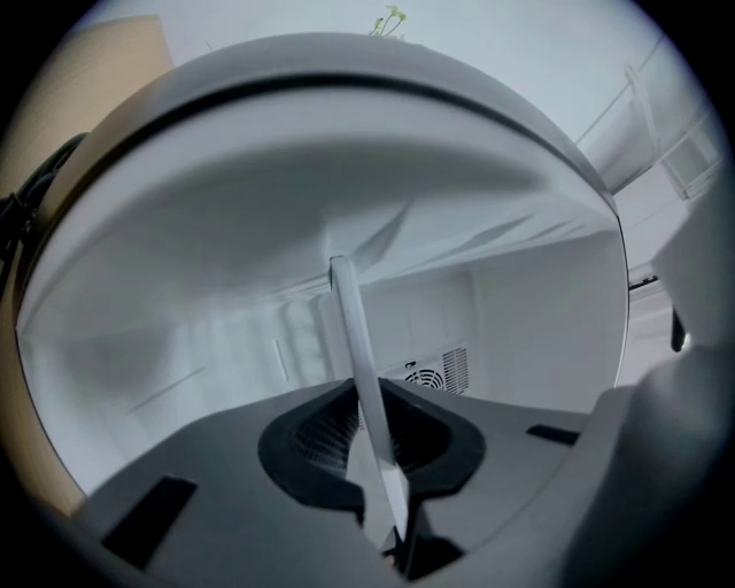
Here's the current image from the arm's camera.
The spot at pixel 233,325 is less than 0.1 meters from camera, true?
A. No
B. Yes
A

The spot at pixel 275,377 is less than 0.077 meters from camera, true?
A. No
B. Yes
A

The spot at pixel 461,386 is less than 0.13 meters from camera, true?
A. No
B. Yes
A

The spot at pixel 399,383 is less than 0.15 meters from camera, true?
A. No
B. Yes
B

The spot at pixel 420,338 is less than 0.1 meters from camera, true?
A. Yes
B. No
B

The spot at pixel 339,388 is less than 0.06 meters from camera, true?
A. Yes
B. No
B

